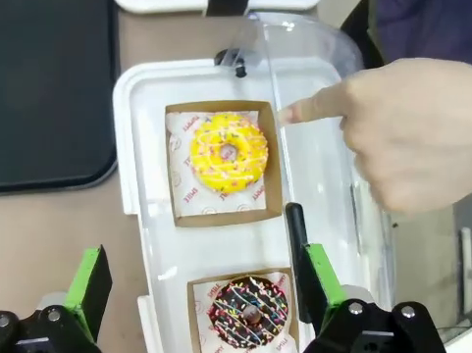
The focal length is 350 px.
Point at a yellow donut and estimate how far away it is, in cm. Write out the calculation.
Pixel: (225, 176)
Edges: (196, 175), (259, 131)
Size in pixels = √((259 − 196)² + (175 − 131)²) = 77 px
Actual size ≈ 9.1 cm
Depth = focal length × actual size ÷ size in pixels = 350 × 9.1 ÷ 77 = 41.4 cm
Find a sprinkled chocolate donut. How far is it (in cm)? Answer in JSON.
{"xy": [247, 313], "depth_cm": 38.4}
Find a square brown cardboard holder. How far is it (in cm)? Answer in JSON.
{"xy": [273, 208], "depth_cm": 42.5}
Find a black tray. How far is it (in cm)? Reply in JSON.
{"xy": [31, 70], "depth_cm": 41.7}
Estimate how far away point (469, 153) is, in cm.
16.8
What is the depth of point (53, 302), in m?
0.094
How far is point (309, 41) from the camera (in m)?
0.305
